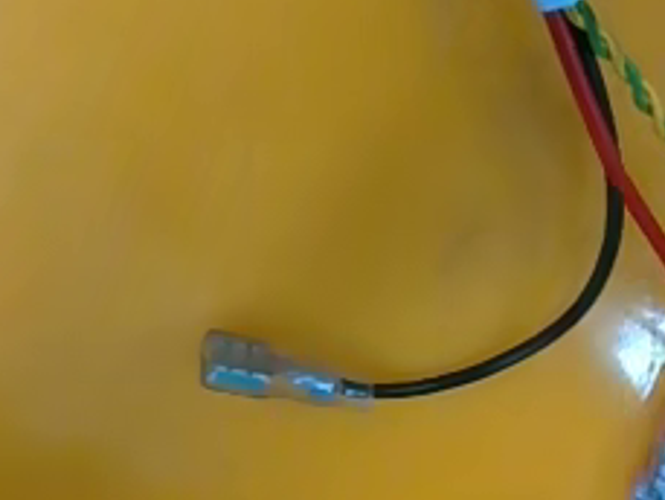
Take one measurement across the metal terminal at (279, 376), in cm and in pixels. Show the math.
Real size ≈ 2.3 cm
Edges: (202, 357), (371, 399)
Size in pixels = √((371 − 202)² + (399 − 357)²) = 174 px
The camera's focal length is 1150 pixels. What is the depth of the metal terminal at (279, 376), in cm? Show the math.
Distance = focal length × real size / size in pixels = 1150 × 2.3 / 174 = 15.2 cm
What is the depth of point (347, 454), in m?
0.156
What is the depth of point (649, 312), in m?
0.148
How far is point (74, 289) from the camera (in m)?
0.141
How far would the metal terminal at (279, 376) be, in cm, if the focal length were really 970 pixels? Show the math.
Distance = focal length × real size / size in pixels = 970 × 2.3 / 174 = 12.8 cm
